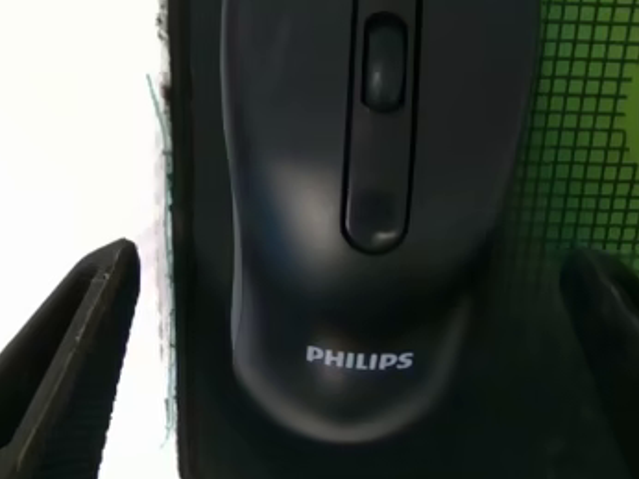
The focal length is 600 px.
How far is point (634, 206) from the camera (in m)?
0.140
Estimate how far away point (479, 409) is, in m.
0.157
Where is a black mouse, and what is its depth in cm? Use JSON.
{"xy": [377, 63], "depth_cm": 9.5}
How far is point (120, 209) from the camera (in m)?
0.141
